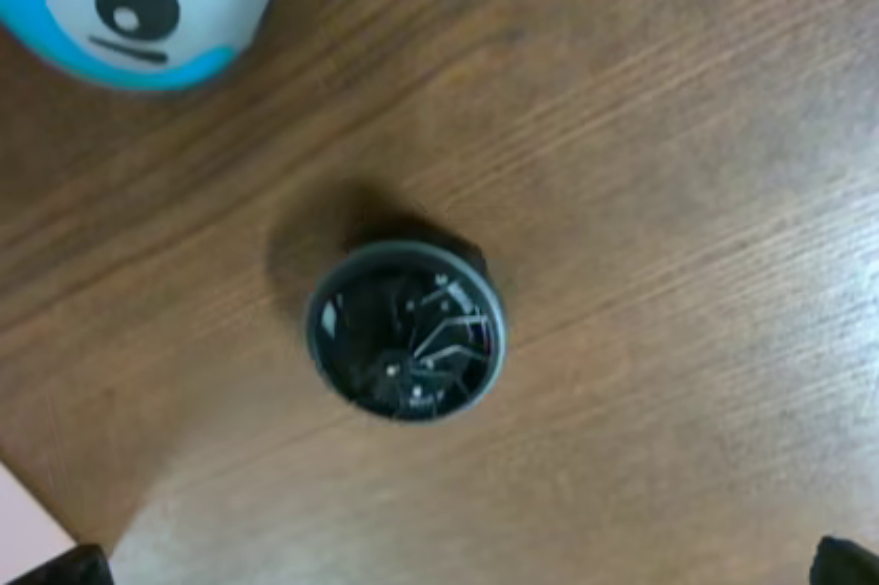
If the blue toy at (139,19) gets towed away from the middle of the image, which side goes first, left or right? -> Left.
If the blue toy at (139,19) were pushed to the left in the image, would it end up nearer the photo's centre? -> No.
